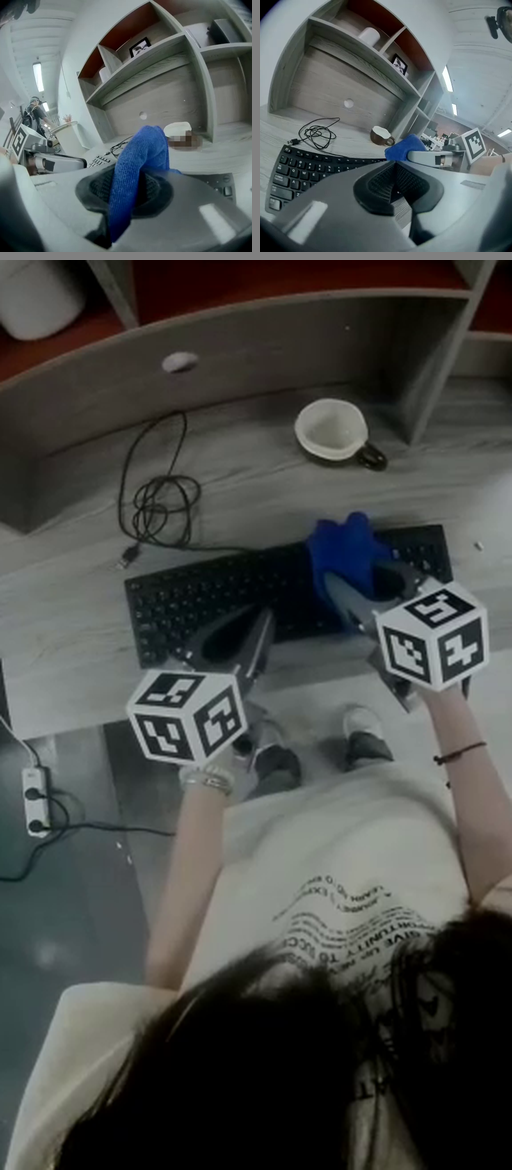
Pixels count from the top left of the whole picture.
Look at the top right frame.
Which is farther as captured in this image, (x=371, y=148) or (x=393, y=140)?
(x=393, y=140)

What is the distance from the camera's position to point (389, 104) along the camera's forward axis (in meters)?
0.48

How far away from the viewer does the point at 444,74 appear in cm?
138.9

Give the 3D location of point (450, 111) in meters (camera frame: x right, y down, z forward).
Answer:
(4.034, -0.948, 3.585)

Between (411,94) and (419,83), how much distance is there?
101 mm

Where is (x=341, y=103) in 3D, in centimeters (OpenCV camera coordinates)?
(-22.7, -11.4, 34.3)

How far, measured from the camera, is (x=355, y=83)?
0.33m

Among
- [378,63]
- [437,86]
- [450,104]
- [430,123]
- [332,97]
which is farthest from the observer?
[450,104]

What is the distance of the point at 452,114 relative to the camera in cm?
360.0

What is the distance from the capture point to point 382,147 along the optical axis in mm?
372

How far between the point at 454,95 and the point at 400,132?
3683 mm

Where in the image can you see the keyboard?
(306, 165)

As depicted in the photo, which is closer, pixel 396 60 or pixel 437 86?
pixel 396 60

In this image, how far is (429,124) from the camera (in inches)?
103.44

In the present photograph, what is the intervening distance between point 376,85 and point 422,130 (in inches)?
19.80

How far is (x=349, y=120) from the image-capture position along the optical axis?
1.303 feet

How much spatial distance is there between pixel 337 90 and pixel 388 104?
0.987 ft

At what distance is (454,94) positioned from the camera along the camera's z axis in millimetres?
2244

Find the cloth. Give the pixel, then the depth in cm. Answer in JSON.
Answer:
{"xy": [402, 148], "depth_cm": 18.0}
